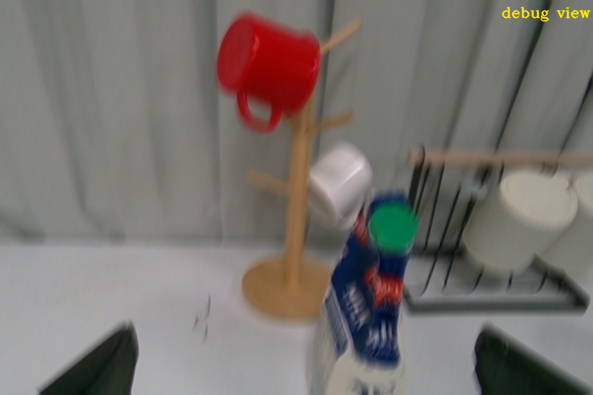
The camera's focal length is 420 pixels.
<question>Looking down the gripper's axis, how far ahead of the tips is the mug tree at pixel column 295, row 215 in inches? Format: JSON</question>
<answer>{"result_in": 13}</answer>
